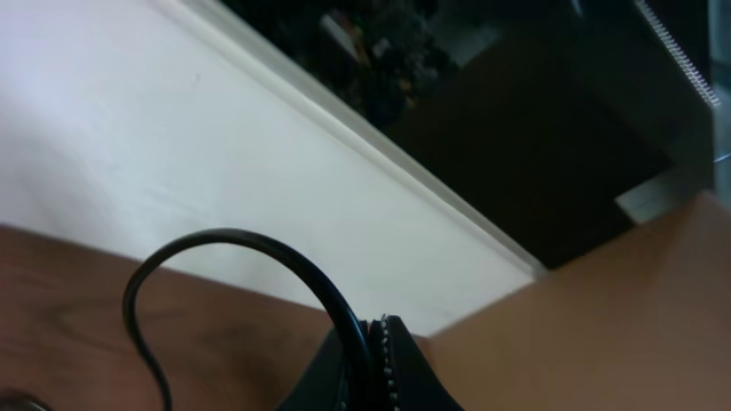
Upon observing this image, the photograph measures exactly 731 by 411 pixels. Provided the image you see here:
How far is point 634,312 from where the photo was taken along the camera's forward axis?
780mm

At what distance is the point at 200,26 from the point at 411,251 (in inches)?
20.25

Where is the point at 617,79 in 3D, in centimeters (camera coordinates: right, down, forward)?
(39.6, -20.2, 58.4)

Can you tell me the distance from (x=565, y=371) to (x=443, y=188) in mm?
539

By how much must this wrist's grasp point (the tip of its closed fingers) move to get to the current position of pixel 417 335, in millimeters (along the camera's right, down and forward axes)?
(142, 337, 969)

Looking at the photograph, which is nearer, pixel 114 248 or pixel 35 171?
pixel 35 171

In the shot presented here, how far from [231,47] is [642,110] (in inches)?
26.95

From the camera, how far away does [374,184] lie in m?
0.552

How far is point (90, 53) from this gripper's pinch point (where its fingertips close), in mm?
390

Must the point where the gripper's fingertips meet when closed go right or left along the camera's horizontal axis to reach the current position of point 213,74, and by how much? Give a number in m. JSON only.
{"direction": "left", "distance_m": 0.157}

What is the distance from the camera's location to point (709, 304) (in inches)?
27.86

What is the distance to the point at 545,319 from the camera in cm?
89.8

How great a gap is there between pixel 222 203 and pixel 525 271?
0.740m

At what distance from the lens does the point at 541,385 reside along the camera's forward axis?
85.1 cm

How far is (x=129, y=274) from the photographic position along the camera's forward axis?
0.534 meters

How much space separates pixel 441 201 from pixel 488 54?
0.800 feet

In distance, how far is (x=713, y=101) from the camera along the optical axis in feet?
2.219

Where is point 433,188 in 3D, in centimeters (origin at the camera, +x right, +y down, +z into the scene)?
(10.9, -2.9, 62.5)

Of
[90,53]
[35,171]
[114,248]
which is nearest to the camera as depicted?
[90,53]

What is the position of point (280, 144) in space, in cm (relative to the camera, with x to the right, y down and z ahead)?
(-10.9, -7.6, 46.0)

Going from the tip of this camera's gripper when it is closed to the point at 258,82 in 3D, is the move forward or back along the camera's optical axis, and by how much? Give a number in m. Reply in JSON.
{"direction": "forward", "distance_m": 0.299}

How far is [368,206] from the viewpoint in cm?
58.6

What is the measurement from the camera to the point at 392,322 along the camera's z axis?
88 mm

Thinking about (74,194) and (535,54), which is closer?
(74,194)

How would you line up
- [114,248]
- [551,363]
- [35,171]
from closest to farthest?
[35,171], [114,248], [551,363]

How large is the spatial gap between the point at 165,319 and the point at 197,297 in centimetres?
6.6

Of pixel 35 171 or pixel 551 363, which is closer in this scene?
pixel 35 171
